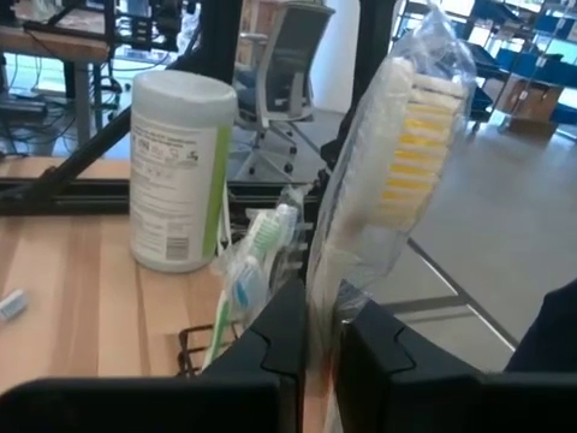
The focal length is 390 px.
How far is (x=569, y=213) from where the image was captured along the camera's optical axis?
10.726 feet

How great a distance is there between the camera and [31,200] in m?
0.495

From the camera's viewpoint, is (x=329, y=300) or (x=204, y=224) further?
(x=204, y=224)

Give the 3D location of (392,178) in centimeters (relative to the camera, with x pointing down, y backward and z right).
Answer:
(-0.7, -7.3, 1.9)

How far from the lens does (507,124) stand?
506.3cm

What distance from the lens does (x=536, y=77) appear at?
4.706 m

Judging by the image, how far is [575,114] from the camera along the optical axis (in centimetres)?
501.6

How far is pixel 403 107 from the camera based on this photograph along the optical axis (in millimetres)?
70

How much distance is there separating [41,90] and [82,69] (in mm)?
1321

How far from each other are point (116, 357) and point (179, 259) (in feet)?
0.435

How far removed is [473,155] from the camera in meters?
4.211

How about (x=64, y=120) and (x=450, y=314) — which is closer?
(x=450, y=314)

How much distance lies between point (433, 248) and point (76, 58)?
204.5 centimetres

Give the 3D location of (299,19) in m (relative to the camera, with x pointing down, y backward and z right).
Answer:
(-1.090, -2.163, 0.062)

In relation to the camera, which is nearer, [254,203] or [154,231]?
[154,231]

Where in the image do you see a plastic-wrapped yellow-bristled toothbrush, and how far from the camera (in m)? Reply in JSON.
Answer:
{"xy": [405, 132], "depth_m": 0.071}

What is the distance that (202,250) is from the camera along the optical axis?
0.464 metres

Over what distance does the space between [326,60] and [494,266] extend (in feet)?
8.151
